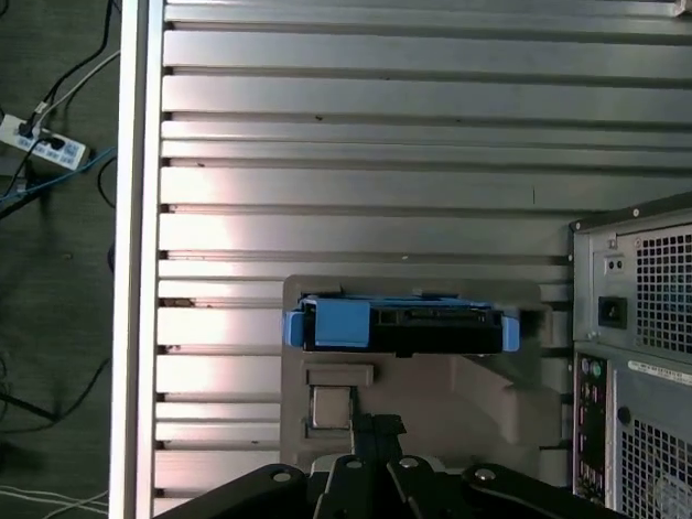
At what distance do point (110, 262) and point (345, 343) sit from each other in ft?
3.874

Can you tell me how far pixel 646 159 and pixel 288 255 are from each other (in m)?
0.328

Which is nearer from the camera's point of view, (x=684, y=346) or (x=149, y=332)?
(x=684, y=346)

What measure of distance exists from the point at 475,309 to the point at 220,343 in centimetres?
23.0

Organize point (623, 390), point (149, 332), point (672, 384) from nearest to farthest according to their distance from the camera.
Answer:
point (672, 384) < point (623, 390) < point (149, 332)

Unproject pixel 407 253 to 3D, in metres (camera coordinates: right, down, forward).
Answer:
(0.053, -0.005, 0.378)

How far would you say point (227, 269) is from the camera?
0.373 m

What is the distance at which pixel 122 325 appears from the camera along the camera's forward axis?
14.43 inches

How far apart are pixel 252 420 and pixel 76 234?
1.084m

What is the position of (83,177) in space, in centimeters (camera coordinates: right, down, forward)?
(-73.0, -22.6, 120.7)

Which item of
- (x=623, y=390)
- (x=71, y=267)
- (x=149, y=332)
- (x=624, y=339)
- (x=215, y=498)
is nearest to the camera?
(x=215, y=498)

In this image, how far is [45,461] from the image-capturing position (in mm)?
1171

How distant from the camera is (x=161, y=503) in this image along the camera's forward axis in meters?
0.362

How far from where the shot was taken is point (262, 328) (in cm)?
37.1

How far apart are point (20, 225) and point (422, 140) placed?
126.1 centimetres

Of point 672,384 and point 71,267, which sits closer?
point 672,384

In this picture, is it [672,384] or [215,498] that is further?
[672,384]

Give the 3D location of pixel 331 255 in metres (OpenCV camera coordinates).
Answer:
(-0.013, -0.004, 0.376)

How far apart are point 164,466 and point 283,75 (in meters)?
0.353

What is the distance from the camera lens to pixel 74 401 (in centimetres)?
117.8

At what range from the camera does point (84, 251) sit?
1.196 m

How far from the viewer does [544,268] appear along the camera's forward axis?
14.95 inches

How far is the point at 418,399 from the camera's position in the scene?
363 millimetres
